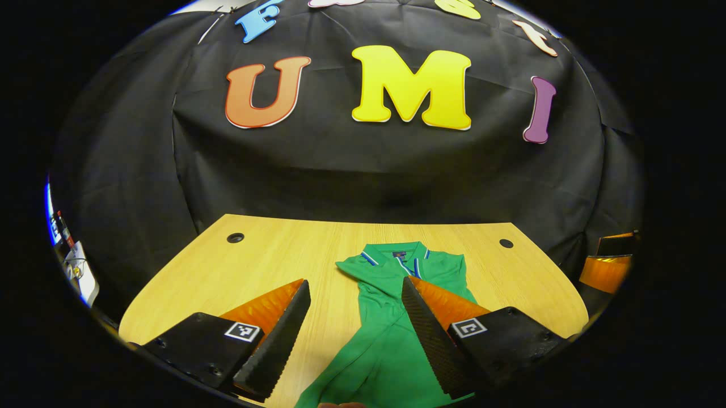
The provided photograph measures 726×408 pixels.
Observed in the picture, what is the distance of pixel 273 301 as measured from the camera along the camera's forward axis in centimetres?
9.8

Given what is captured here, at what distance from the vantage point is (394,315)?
242 mm

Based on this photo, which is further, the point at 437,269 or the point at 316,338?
the point at 437,269

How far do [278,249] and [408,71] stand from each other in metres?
0.597

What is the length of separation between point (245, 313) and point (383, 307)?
0.243 meters

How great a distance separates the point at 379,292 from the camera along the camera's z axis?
29.2cm

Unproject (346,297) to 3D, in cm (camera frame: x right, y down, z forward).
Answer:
(-3.0, 18.7, 29.0)

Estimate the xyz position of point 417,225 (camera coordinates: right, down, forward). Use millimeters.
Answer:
(164, 65, 527)

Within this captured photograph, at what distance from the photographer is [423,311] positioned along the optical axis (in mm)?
94

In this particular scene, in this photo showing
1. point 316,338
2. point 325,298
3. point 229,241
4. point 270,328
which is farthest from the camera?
point 229,241

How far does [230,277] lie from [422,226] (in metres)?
0.531

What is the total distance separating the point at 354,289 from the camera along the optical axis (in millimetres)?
310

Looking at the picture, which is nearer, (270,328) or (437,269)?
(270,328)

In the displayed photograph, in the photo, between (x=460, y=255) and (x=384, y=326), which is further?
(x=460, y=255)

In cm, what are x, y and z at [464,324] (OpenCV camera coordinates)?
(5.5, 7.3, 6.7)

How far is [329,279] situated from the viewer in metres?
0.331

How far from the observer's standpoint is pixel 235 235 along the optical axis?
429 millimetres

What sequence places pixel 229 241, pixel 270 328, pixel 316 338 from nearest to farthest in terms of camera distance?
pixel 270 328 → pixel 316 338 → pixel 229 241

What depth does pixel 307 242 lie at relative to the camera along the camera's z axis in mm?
441

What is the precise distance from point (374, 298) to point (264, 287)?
0.212 metres

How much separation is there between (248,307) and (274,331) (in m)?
0.033

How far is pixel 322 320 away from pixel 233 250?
12.31 inches

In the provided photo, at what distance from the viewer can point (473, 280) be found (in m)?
0.313
